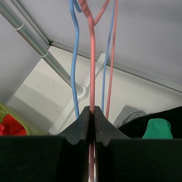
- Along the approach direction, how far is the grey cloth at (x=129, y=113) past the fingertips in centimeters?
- About 17.3 centimetres.
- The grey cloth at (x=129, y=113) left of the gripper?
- No.
